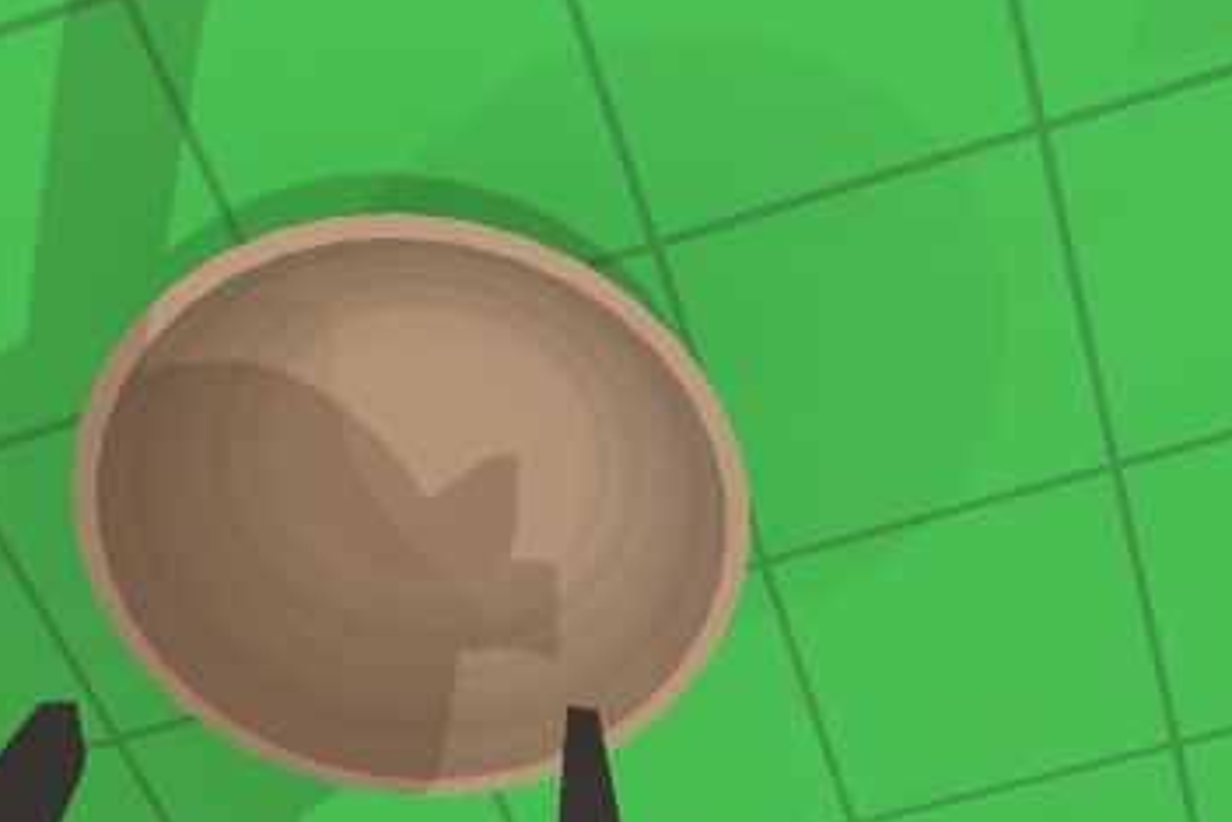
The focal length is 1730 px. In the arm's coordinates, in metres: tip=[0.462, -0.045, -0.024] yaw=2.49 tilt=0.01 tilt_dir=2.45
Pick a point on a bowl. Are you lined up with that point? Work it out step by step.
Bowl: pixel (411, 501)
Where the gripper would land: (410, 398)
Gap right in the picture ~ 0.000 m
Gap up in the picture ~ -0.016 m
Picture right, in the arm's axes = (cos(yaw), sin(yaw)) = (cos(2.49), sin(2.49)) = (-0.795, 0.606)
Picture up, in the arm's axes = (-sin(yaw), cos(yaw)) = (-0.606, -0.795)
Move = gap right * picture right + gap up * picture up = 0.000 * (-0.795, 0.606) + (-0.016) * (-0.606, -0.795) = (0.010, 0.013) m
Goal = tip + move = (0.462, -0.045) + (0.010, 0.013) = (0.472, -0.032) m
Length of the move = sqrt(0.010**2 + 0.013**2) = 0.016 m
Lined up (within 0.02 m)? 0.016 < 0.02, so yes
